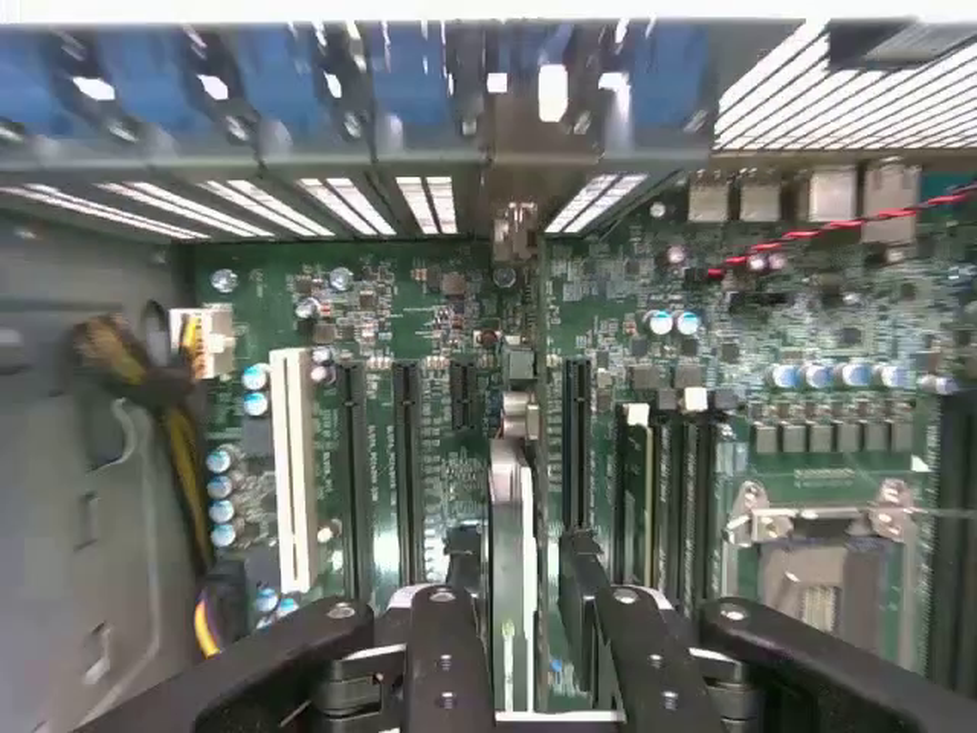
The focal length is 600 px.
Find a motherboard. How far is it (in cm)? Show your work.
Location: (663, 385)
Opposite edges: (209, 490), (940, 407)
Span in the image = √((940 - 209)² + (490 - 407)²) = 736 px
True span ≈ 27.4 cm
Depth = focal length · true span / span in the image = 600 · 27.4 / 736 = 22.3 cm
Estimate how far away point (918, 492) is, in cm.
22.8
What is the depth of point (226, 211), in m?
0.155
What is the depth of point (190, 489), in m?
0.210
